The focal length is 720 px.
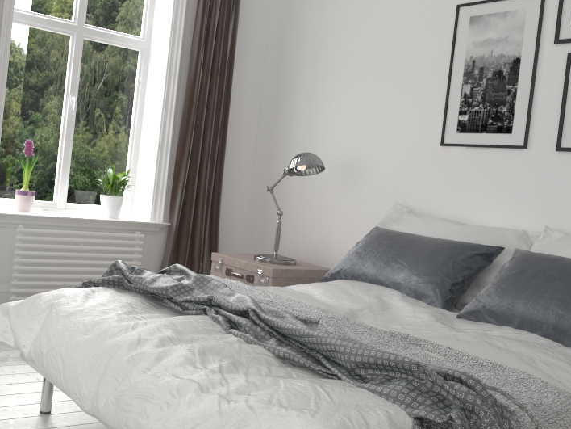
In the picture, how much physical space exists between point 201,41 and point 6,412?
3.03 meters

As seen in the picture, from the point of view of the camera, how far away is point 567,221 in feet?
11.7

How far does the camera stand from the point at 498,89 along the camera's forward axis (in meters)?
3.90

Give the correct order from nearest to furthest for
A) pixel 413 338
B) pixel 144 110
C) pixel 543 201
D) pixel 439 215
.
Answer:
pixel 413 338
pixel 543 201
pixel 439 215
pixel 144 110

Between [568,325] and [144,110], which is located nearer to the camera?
[568,325]

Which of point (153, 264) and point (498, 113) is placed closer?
point (498, 113)

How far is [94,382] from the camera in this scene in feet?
7.29

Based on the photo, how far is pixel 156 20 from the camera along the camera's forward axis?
17.0ft

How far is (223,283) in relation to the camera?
2.95m

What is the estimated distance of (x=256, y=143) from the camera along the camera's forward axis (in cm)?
554

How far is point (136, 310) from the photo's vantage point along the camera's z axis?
105 inches

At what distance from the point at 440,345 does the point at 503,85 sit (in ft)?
6.51

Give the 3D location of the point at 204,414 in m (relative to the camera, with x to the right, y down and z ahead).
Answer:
(-0.20, 0.49, 1.77)

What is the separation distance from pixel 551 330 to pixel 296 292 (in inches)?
43.6

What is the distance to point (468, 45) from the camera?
407cm

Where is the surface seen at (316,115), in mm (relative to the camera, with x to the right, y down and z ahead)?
(216, -696, 5025)

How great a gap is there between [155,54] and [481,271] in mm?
2940

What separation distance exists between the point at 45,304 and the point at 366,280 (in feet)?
5.23

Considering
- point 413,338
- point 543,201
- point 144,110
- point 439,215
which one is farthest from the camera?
point 144,110

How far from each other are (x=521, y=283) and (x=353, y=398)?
58.5 inches

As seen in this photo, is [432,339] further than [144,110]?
No

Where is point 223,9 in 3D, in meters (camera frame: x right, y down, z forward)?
(-0.45, -1.48, 5.12)

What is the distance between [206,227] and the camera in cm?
520
